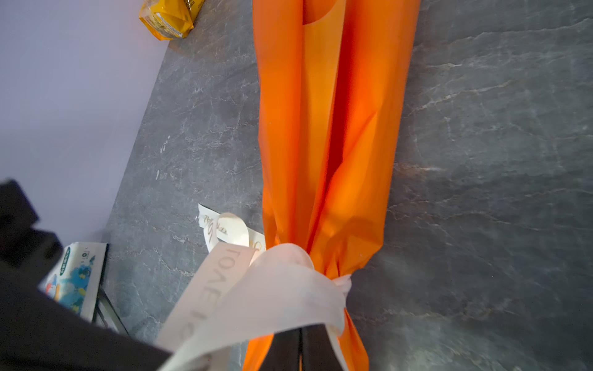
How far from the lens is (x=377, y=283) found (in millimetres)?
157

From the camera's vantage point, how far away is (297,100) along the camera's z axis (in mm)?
154

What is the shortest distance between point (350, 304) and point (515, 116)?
0.167 meters

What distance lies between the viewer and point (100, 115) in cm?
45.0

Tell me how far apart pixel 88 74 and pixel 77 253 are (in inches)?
13.21

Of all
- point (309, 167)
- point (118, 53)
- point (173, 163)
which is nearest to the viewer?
point (309, 167)

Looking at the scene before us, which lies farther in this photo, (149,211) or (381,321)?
(149,211)

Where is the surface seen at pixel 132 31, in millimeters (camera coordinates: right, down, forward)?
(-380, -312, 473)

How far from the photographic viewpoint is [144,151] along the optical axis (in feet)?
1.458

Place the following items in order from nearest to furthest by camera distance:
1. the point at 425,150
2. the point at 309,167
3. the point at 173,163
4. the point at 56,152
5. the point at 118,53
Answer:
the point at 309,167 → the point at 425,150 → the point at 173,163 → the point at 56,152 → the point at 118,53

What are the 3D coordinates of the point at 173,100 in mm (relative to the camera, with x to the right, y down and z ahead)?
(-257, -148, 423)

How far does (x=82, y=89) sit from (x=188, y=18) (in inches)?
10.10

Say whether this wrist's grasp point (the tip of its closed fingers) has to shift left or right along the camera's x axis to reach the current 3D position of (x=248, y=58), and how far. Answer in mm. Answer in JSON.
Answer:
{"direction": "left", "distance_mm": 77}

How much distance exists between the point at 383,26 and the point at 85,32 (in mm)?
602

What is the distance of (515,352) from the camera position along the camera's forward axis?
0.374 feet

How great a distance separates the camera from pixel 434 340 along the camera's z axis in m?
0.133

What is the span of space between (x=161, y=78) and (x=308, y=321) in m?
0.590

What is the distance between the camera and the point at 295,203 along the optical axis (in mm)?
140

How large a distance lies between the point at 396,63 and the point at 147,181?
455mm

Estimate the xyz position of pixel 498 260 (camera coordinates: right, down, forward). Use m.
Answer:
(0.120, 0.046, 0.126)

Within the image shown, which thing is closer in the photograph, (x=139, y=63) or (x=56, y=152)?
(x=56, y=152)

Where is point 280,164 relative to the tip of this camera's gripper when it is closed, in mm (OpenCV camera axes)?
(-12, -60, 49)

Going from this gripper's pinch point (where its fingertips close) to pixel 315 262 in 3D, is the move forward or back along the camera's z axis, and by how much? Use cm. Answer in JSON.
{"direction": "forward", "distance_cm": 2.9}

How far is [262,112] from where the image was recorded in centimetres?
15.2

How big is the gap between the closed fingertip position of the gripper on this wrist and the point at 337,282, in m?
0.039

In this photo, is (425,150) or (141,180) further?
(141,180)

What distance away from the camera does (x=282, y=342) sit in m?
0.062
